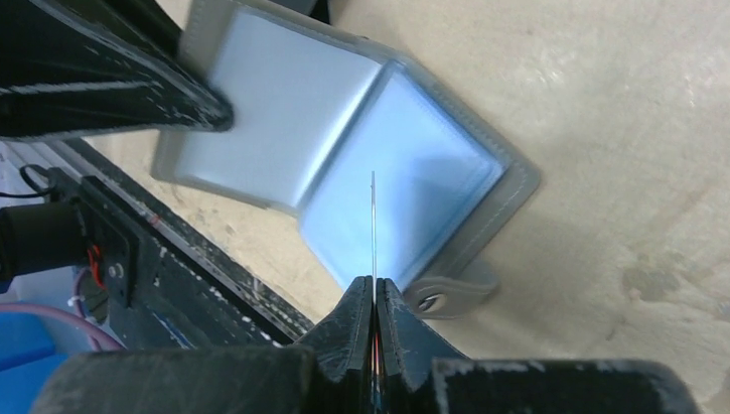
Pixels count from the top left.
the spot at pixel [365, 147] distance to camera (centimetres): 18.9
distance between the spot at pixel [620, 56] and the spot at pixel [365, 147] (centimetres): 10.0
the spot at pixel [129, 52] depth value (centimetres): 14.7
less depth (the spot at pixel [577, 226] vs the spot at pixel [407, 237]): spot at pixel [577, 226]
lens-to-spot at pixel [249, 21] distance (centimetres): 15.9
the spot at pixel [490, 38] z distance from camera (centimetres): 16.3
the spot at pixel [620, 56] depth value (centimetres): 13.6
